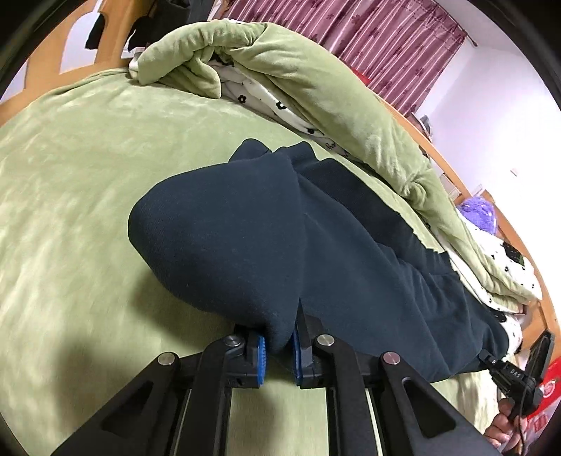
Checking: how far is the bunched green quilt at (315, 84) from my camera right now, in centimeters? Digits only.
39.6
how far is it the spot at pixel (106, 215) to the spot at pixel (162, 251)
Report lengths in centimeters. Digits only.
11.8
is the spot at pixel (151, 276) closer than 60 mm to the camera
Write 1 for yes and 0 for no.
0
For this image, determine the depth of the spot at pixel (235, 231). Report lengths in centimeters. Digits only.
9.8
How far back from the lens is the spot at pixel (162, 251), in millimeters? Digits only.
84
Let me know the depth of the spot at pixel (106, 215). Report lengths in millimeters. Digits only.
143
